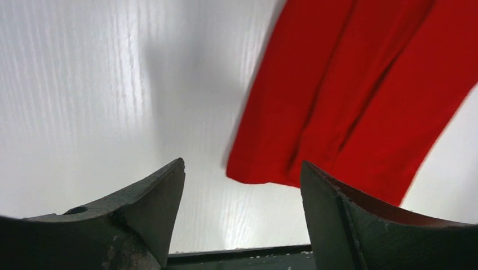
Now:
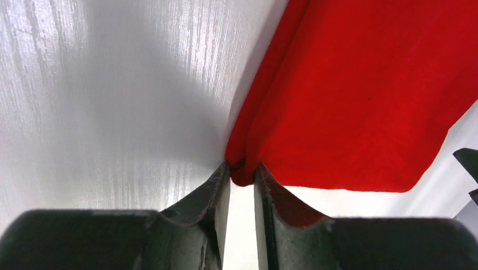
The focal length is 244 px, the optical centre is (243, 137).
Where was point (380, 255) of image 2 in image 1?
on the gripper
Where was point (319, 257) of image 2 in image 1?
on the gripper
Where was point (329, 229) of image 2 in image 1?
on the gripper
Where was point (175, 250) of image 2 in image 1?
on the gripper
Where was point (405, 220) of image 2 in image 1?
on the gripper
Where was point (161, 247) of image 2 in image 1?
on the gripper
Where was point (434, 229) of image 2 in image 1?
on the gripper
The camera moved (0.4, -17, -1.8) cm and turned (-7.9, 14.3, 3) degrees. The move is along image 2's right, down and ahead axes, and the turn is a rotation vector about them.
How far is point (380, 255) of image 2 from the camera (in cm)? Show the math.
In image 1: it moves with the camera, so can't triangulate
Depth ≈ 3.2 cm
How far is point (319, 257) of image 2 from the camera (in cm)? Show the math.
In image 1: it moves with the camera, so can't triangulate
Depth ≈ 3.5 cm
